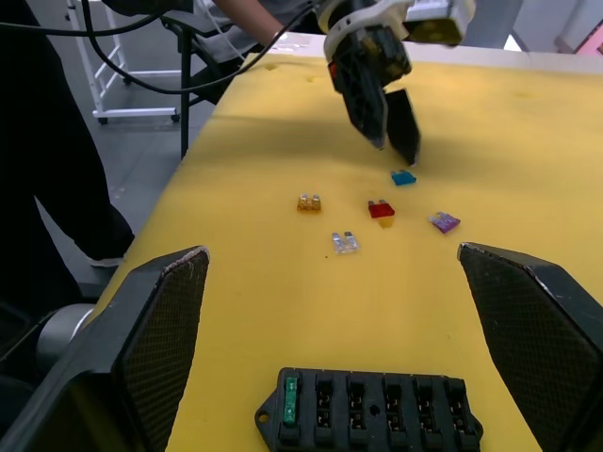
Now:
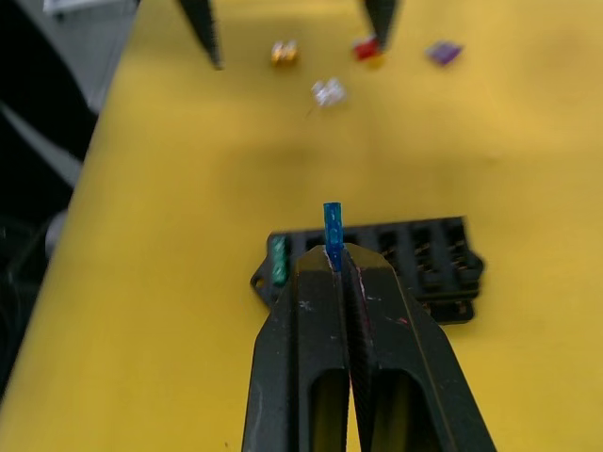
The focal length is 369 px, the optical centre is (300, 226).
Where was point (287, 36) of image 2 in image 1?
[312, 191]
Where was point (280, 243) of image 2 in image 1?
[293, 382]
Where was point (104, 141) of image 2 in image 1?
[138, 253]
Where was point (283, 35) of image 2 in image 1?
[308, 189]
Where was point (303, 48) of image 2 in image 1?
[326, 202]
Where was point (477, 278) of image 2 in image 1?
[475, 445]
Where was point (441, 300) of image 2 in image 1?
out of view
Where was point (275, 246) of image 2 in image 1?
[288, 384]
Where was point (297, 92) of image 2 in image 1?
[317, 238]
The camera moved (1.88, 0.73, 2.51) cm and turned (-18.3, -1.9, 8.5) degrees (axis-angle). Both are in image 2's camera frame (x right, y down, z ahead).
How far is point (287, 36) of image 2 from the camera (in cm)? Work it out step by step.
Same point in image 1: (312, 191)
Lens distortion: small
With the camera's turn undone = (312, 191) rotated by (18.3, 1.9, -8.5) degrees = (311, 62)
Parallax in y = 62 − 36 = 26 px
Pixels from centre = 62 − 226 = -164 px
Depth = (focal length × move down − pixels from centre × move ahead) ÷ parallax = (369 × 0.73 − (-164) × 2.51) ÷ 26 = (269.37 − (-411.64)) ÷ 26 = 681.01 ÷ 26 = 26.2 cm
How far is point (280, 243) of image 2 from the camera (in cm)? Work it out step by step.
Same point in image 1: (293, 382)
Lens distortion: small
With the camera's turn undone = (293, 382) rotated by (18.3, 1.9, -8.5) degrees = (318, 255)
Parallax in x = 318 − 280 = 38 px
Pixels from centre = 318 − 300 = 18 px
Depth = (focal length × move right − pixels from centre × move ahead) ÷ parallax = (369 × 1.88 − 18 × 2.51) ÷ 38 = (693.72 − 45.18) ÷ 38 = 648.54 ÷ 38 = 17.1 cm
